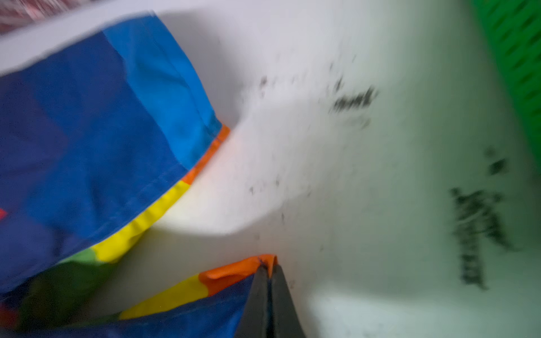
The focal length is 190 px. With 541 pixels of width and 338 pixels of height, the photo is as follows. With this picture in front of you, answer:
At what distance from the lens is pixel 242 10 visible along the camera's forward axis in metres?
0.152

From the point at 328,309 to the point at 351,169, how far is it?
77mm

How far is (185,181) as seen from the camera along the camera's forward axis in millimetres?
131

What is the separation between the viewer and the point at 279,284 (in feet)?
0.257

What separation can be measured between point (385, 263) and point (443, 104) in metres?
0.093

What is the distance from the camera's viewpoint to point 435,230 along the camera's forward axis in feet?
0.339

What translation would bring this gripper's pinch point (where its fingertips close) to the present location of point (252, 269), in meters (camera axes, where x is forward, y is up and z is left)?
(0.021, -0.009, 0.009)

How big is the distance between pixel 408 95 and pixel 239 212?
12.7 cm

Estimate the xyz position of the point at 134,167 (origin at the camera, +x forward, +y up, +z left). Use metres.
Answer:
(0.118, -0.001, 0.084)

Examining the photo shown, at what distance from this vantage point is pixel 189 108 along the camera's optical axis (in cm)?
11.8

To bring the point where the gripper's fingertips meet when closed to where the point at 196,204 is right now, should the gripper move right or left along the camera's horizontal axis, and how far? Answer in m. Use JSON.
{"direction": "left", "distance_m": 0.051}

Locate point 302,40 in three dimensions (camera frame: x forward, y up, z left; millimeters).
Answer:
(136, 85, -24)

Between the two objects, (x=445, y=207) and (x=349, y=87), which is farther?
(x=349, y=87)

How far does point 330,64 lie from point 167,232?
0.523 ft

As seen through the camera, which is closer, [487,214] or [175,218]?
[487,214]

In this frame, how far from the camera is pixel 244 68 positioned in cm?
14.3

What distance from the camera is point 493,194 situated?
10.0 centimetres

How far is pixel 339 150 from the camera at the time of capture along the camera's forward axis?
0.395ft

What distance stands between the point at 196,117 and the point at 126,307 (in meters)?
0.137

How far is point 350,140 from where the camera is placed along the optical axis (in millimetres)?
120

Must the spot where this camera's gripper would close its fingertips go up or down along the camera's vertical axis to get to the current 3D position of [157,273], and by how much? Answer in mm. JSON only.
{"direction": "down", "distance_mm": 21}

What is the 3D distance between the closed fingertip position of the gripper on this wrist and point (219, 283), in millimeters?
46

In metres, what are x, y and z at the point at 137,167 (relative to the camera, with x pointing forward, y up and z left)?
(0.118, -0.001, 0.082)

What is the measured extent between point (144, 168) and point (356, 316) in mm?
148
